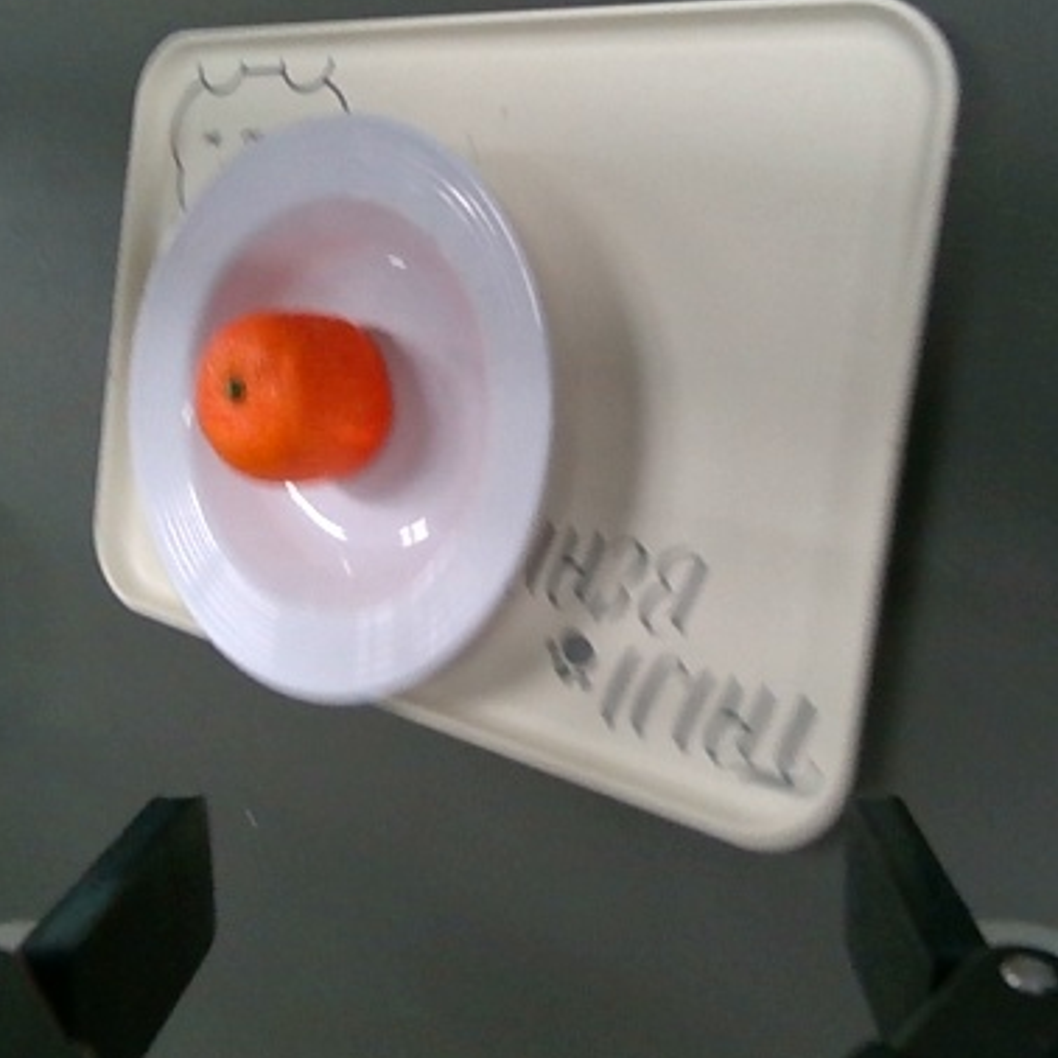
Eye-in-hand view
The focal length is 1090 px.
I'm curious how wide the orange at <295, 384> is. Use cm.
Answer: roughly 7.1 centimetres
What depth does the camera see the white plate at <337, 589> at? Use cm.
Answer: 43.2 centimetres, roughly.
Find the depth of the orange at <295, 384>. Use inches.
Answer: Close to 15.2 inches.
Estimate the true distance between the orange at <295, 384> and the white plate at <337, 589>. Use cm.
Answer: The distance is about 9.1 centimetres.
